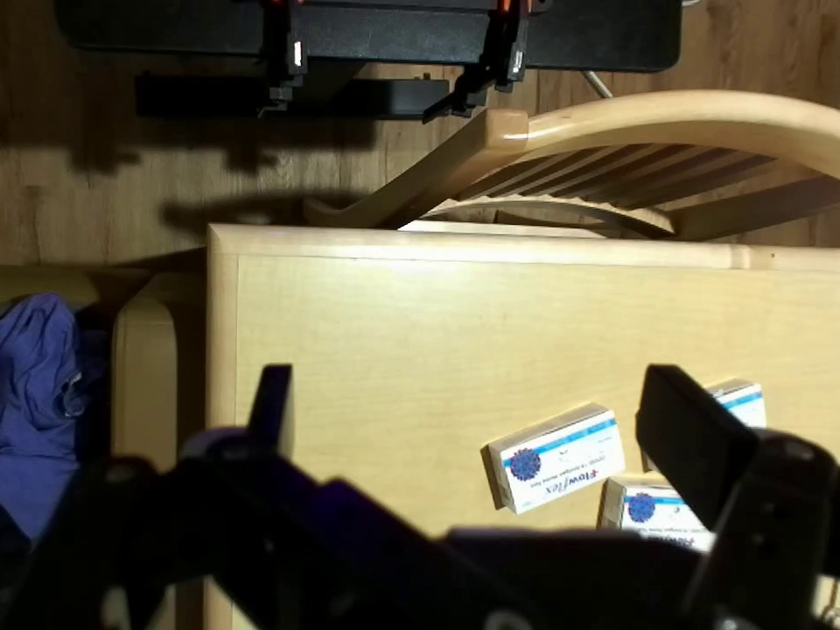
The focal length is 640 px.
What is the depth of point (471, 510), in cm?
62.4
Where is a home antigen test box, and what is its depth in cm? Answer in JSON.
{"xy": [559, 456], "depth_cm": 60.2}
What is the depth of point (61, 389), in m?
0.698
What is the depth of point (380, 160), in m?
1.307
